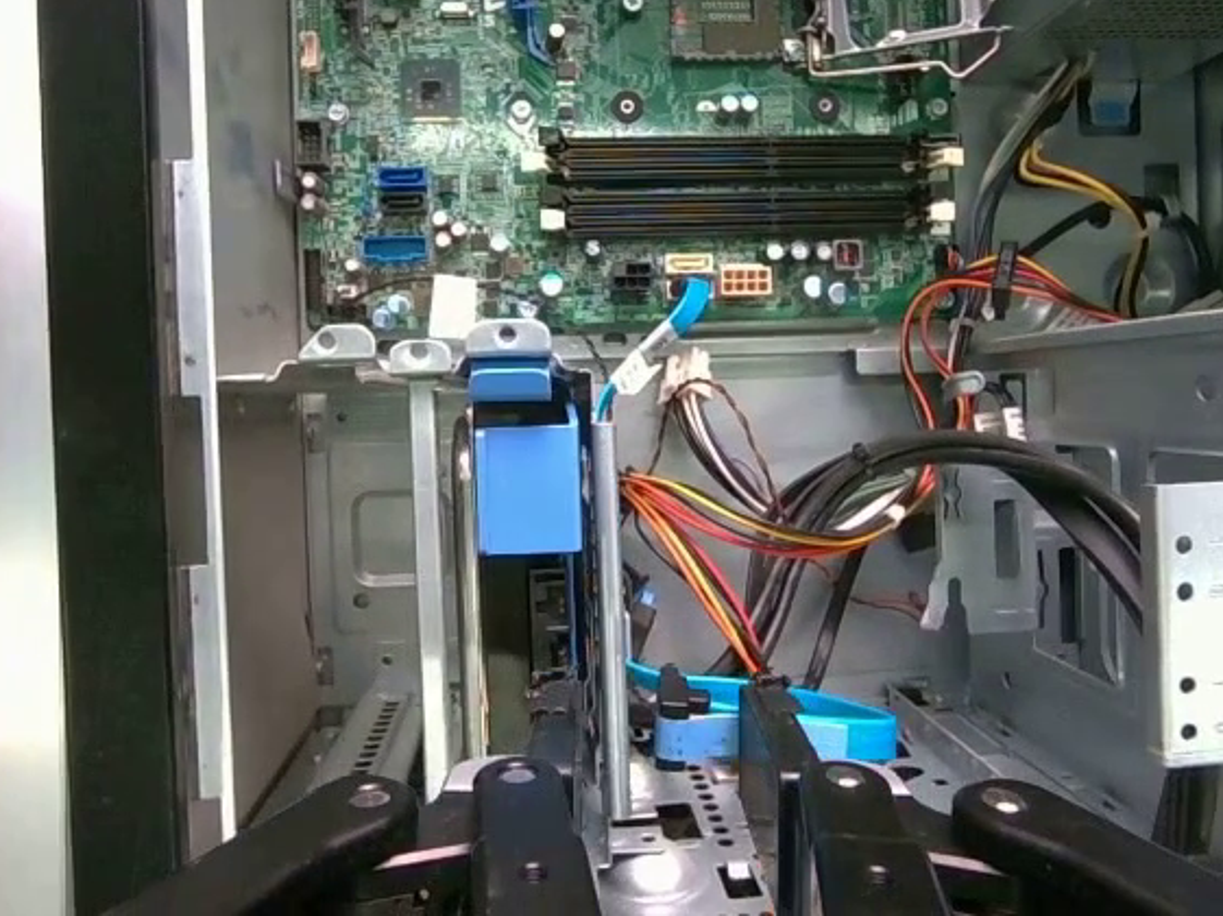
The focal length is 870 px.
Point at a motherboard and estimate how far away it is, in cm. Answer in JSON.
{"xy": [567, 107], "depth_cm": 32.3}
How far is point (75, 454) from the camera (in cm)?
15.7
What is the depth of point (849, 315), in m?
0.331
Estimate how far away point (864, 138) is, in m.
0.327
